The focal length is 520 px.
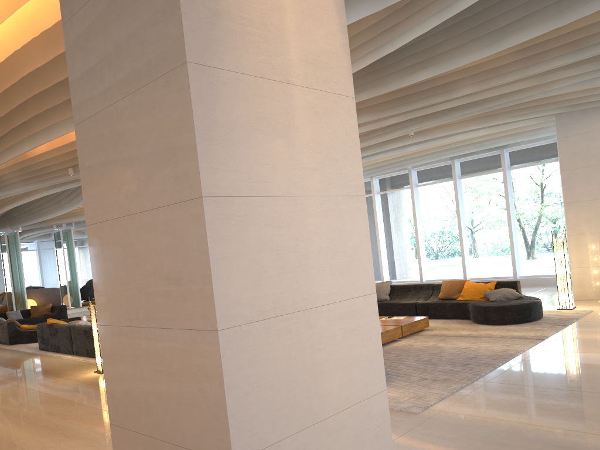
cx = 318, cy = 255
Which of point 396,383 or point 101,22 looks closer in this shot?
point 101,22

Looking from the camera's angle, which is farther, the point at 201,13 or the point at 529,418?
the point at 529,418

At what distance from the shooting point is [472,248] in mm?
14204

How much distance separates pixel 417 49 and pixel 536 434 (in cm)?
443

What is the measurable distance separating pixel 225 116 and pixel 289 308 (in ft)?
3.38

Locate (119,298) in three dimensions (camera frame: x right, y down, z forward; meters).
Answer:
(-1.16, 0.25, 3.03)

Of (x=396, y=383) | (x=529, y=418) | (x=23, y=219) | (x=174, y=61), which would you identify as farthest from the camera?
(x=23, y=219)

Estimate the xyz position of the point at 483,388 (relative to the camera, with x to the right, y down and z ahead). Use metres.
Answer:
(1.64, 1.33, 5.15)

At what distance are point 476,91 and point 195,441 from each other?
20.9ft

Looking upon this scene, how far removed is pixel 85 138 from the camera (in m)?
3.14

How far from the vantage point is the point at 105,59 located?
2.90m

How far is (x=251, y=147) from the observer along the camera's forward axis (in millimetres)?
2642

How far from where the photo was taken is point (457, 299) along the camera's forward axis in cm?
949

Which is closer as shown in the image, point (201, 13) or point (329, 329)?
point (201, 13)

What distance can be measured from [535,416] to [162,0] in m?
4.00

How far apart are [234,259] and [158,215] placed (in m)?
0.50

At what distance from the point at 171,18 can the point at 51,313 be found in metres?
17.0

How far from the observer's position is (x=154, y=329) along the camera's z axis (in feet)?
9.17

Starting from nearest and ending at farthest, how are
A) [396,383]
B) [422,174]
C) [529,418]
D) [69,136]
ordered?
[529,418]
[396,383]
[69,136]
[422,174]

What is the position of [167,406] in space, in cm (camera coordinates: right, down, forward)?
(-80, 81, 277)

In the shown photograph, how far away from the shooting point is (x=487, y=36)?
5705mm

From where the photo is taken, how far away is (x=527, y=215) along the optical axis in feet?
43.1

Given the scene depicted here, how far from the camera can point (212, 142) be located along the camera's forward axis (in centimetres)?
246
